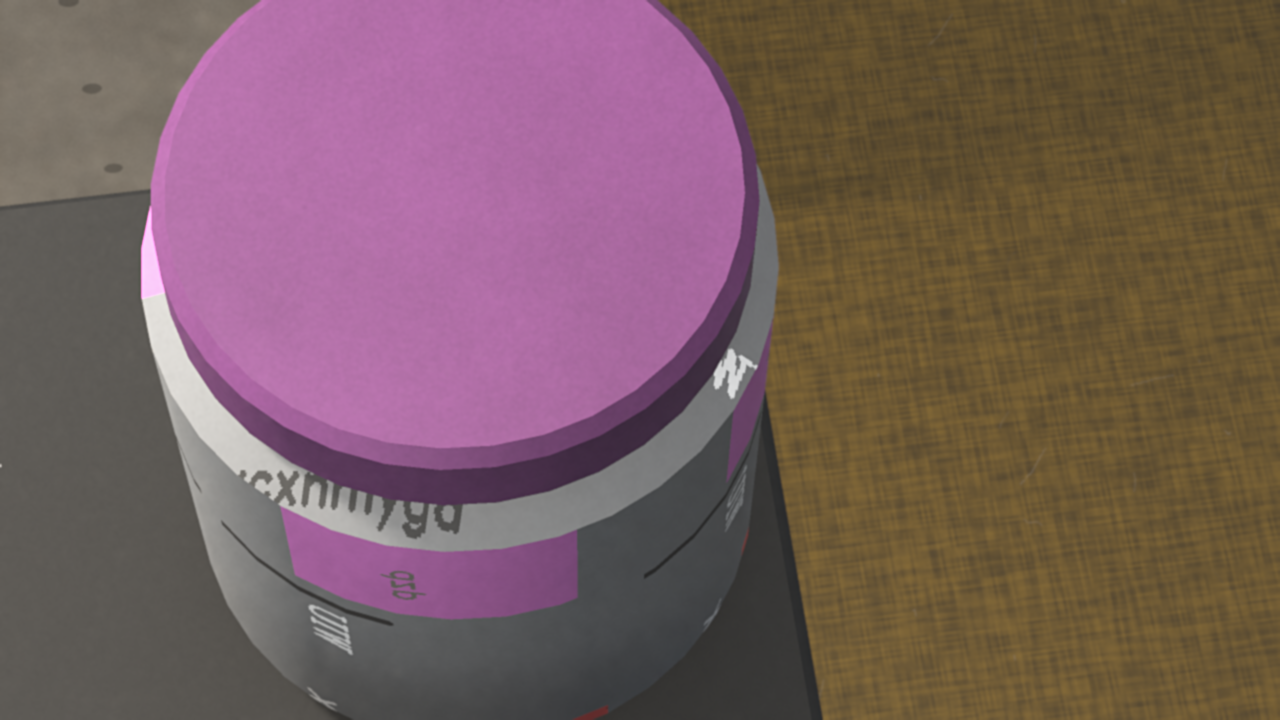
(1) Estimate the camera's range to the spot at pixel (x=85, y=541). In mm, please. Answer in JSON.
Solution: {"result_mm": 498}
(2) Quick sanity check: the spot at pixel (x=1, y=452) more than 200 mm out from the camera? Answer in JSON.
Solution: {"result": true}
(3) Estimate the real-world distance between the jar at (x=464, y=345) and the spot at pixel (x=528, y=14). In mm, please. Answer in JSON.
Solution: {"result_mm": 49}
